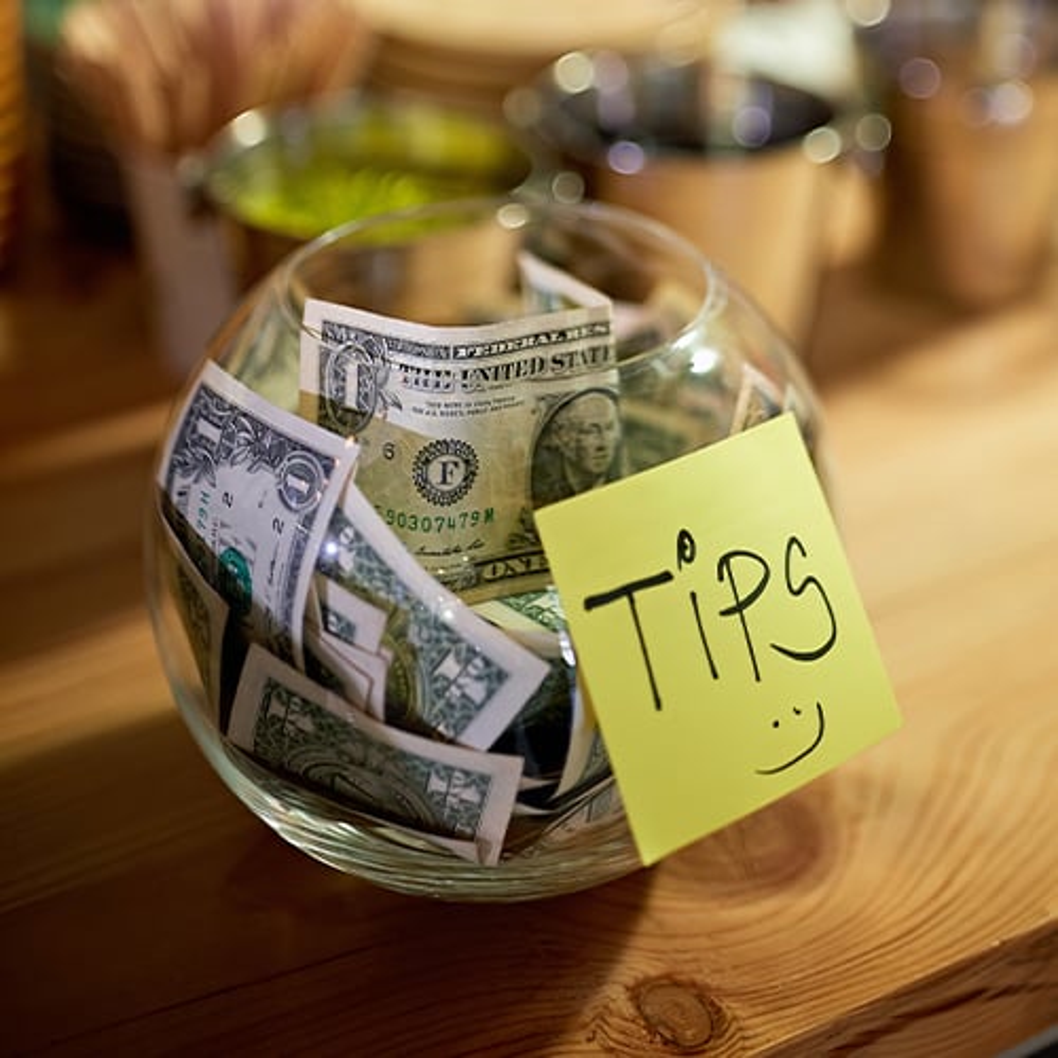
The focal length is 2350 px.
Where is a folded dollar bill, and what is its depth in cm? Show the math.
Pixel: (470, 422)
Opposite edges: (301, 388), (618, 451)
Apparent size = sqrt((618 - 301)^2 + (451 - 388)^2) = 323 px
Actual size ≈ 7.0 cm
Distance = focal length * actual size / apparent size = 2350 * 7.0 / 323 = 50.9 cm
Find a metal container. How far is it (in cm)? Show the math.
Pixel: (703, 161)
Opposite edges: (546, 73), (826, 242)
Apparent size = sqrt((826 - 546)^2 + (242 - 73)^2) = 327 px
Actual size ≈ 10.6 cm
Distance = focal length * actual size / apparent size = 2350 * 10.6 / 327 = 76.2 cm
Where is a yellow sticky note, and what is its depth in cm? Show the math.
Pixel: (718, 631)
Opposite edges: (697, 453), (735, 817)
Apparent size = sqrt((735 - 697)^2 + (817 - 453)^2) = 366 px
Actual size ≈ 7.7 cm
Distance = focal length * actual size / apparent size = 2350 * 7.7 / 366 = 49.4 cm
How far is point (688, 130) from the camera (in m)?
0.822
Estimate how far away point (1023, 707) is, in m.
0.615
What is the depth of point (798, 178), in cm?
73.7
